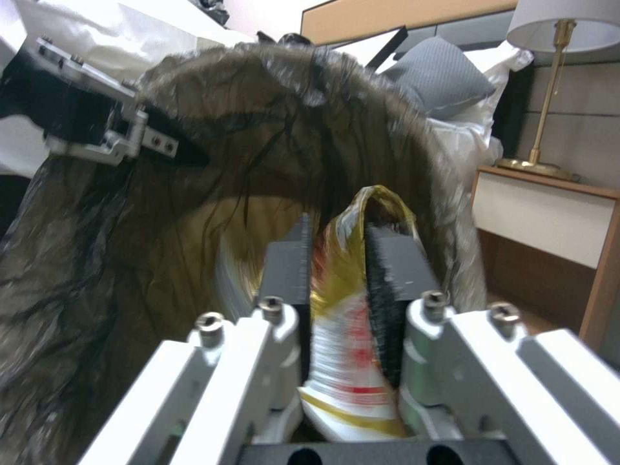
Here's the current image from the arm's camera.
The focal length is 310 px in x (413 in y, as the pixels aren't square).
Input: What depth does the camera see the spot at pixel (527, 70) at? No need to be exact.
Output: approx. 1.17 metres
Input: distance from camera to the spot at pixel (583, 59)? No need to be exact.
Output: approx. 1.03 metres
Input: Report the depth value at the spot at pixel (532, 78). No need to be exact.
Output: approx. 1.16 metres
